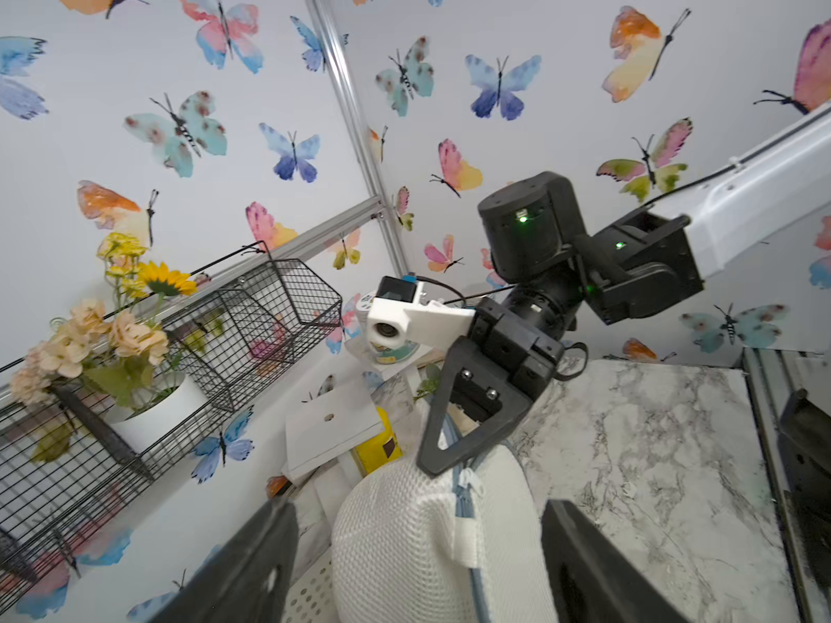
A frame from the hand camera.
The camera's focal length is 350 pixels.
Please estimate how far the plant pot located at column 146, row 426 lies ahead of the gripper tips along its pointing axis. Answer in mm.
~231 mm
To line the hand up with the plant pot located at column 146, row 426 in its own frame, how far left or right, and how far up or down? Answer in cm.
29.7 cm to the left / 18.7 cm down
